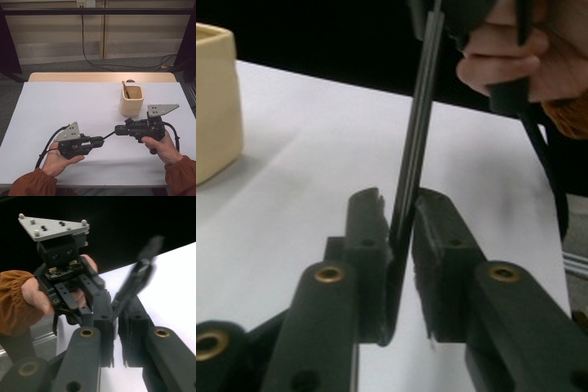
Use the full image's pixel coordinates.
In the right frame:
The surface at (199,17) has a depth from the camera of 88 centimetres.
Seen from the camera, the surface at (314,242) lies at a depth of 25 centimetres.
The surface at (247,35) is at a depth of 86 centimetres.
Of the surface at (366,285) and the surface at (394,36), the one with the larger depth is the surface at (394,36).
